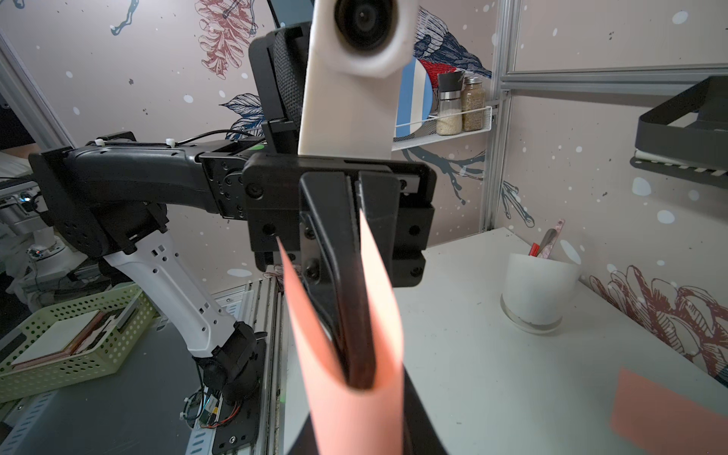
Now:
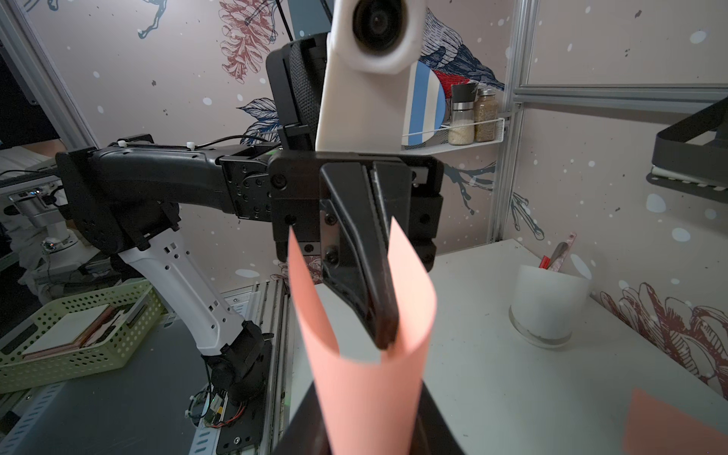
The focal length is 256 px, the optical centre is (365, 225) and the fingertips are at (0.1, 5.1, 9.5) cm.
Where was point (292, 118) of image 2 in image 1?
[278, 113]
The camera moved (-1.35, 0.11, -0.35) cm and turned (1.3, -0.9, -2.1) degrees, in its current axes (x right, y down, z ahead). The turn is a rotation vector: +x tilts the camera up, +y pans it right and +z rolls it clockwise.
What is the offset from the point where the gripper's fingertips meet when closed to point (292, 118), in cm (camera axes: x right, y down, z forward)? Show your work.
Same point in image 1: (278, 113)
Lens distortion: small
With the camera's turn undone = (278, 113) rotated by (-1.3, 0.9, 2.1) degrees = (287, 117)
Disparity in x = 287 - 292 = -5 px, too small to triangulate
Depth by eye ≈ 21.3 cm
Right of the camera ≈ -6.1 cm
Down from the camera ≈ -8.3 cm
From the fingertips = (right, down, depth) - fingertips = (-6.1, -8.3, 21.3) - (0.1, 5.1, 9.5) = (-6.2, -13.4, 11.8) cm
Between the fingers? no
